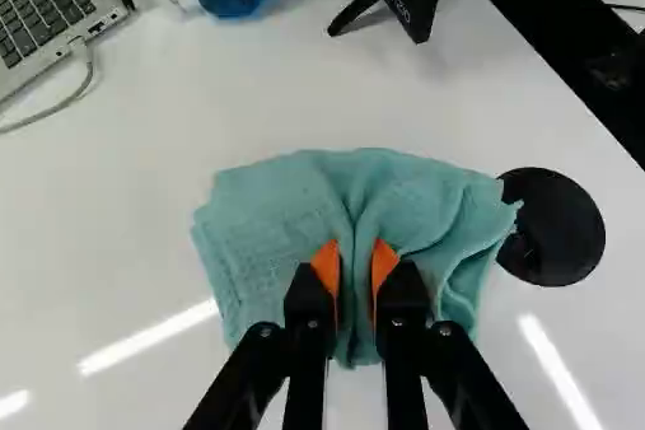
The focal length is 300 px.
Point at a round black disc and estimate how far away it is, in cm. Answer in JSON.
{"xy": [556, 239], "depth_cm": 21.6}
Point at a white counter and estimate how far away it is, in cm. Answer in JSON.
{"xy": [125, 201], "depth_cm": 24.1}
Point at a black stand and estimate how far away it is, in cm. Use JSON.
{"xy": [358, 8], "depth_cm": 26.8}
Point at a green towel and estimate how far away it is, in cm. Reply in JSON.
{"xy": [271, 225], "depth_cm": 20.4}
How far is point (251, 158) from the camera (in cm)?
24.9
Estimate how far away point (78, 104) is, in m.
0.274
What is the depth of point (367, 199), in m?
0.206
